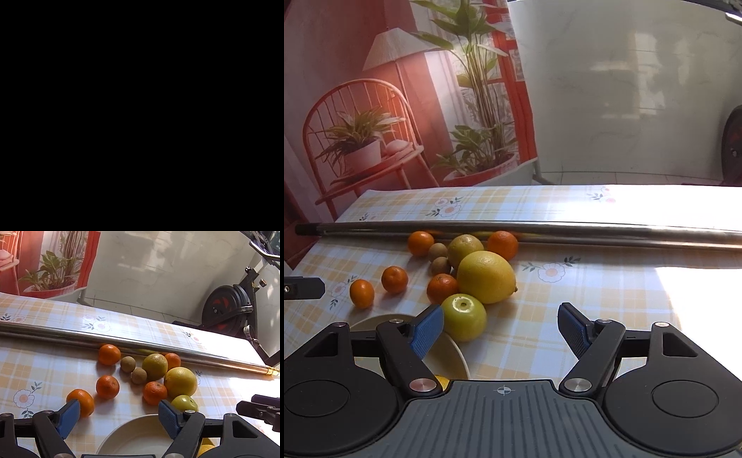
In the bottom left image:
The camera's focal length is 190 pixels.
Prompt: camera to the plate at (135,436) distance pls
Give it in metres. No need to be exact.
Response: It's roughly 0.23 metres from the lens.

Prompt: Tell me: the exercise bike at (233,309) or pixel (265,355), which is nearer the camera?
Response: Looks like pixel (265,355).

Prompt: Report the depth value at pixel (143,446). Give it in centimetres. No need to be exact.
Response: I'd say 23 centimetres.

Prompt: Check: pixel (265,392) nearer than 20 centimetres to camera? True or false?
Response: False

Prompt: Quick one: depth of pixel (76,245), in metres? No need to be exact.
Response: I'd say 0.86 metres.

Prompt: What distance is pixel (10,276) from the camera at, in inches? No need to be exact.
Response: Close to 25 inches.

